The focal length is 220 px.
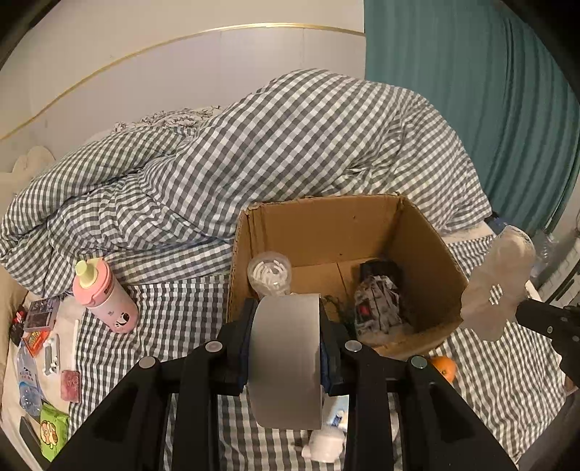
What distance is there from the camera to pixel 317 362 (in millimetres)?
83

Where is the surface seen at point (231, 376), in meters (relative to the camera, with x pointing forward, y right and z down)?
(0.067, -0.018, 0.045)

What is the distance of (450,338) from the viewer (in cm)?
27.6

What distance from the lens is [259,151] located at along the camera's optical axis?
0.961ft

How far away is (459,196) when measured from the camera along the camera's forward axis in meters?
0.38

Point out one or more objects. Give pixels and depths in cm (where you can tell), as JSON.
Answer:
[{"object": "green pack", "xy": [53, 431]}, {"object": "grey tape roll", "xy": [286, 362], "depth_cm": 8.4}, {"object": "plastic bottle", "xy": [27, 380]}, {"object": "clear jar", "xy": [269, 274]}, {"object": "heaped checked duvet", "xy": [254, 152], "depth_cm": 29.2}, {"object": "open cardboard box", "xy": [428, 232], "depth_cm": 26.7}]

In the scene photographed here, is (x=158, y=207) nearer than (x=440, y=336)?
No

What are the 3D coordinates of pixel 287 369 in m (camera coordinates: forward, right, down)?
(0.083, 0.002, 0.051)

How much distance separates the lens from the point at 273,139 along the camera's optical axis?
0.29m

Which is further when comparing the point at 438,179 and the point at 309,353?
the point at 438,179

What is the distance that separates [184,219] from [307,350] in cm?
30.5

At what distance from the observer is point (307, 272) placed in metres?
0.40

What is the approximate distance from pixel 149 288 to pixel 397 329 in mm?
433

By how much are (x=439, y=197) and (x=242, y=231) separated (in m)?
0.38

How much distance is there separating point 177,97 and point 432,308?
1227 mm

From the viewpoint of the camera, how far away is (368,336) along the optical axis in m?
0.26

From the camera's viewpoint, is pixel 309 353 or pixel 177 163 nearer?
pixel 309 353

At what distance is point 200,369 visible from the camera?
64mm
